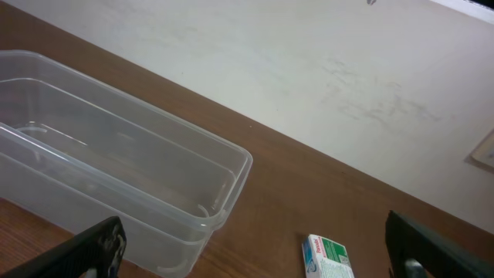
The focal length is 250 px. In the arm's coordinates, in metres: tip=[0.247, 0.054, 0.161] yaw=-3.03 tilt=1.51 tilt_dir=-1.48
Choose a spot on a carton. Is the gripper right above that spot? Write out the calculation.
Carton: at (328, 259)
Spot straight below the gripper: below the image
Gap right in the image ≈ 0.158 m
Gap up in the image ≈ 0.124 m
Image right, in the arm's axes = (cos(yaw), sin(yaw)) = (cos(-3.03), sin(-3.03)) = (-0.994, -0.111)
Image up, in the arm's axes = (-sin(yaw), cos(yaw)) = (0.111, -0.994)
Move = gap right × image right + gap up × image up = 0.158 × (-0.994, -0.111) + 0.124 × (0.111, -0.994) = (-0.143, -0.141) m
New position = tip + move = (0.247, 0.054) + (-0.143, -0.141) = (0.104, -0.087) m
Length of the move = √((-0.143)² + (-0.141)²) = 0.201 m
Lined up (within 0.02 m)? 0.201 ≥ 0.02, so no
